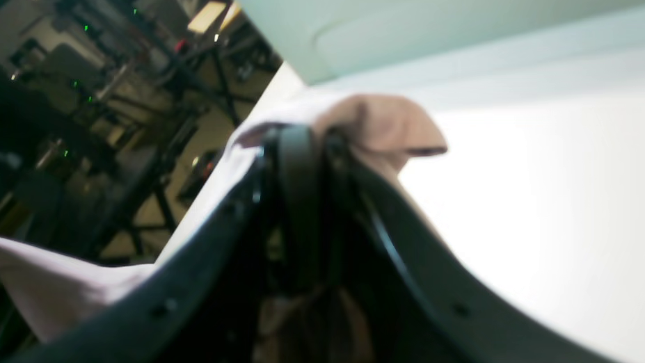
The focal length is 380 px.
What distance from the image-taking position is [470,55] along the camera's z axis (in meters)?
0.565

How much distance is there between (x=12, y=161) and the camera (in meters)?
0.733

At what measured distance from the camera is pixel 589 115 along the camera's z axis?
398 millimetres

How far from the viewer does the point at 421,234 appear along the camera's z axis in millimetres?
76

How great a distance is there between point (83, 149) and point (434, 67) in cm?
81.2

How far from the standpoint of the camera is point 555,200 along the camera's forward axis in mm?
364

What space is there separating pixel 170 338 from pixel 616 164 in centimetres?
41.8

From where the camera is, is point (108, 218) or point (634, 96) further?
point (108, 218)

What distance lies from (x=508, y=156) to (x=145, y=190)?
772 millimetres

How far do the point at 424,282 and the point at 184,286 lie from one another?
0.131 feet

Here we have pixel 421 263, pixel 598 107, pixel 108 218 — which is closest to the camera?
pixel 421 263

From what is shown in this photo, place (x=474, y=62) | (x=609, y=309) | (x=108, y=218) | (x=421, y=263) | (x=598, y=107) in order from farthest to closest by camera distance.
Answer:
(x=108, y=218)
(x=474, y=62)
(x=598, y=107)
(x=609, y=309)
(x=421, y=263)

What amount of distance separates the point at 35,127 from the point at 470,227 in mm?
909

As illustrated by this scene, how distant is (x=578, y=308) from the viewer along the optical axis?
0.301 m

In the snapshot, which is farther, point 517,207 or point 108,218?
point 108,218

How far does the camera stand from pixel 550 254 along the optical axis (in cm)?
33.8

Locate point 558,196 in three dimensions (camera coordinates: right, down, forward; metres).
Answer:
(0.223, 0.014, 0.364)

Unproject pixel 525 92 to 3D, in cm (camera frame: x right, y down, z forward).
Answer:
(24.5, -10.7, 46.3)

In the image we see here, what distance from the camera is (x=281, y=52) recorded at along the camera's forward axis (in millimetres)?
732

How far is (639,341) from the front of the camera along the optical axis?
26.9cm

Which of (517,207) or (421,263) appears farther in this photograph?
(517,207)

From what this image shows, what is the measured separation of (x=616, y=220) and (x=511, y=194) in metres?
0.090

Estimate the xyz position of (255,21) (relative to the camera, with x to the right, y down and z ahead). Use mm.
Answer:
(-122, -293, 693)
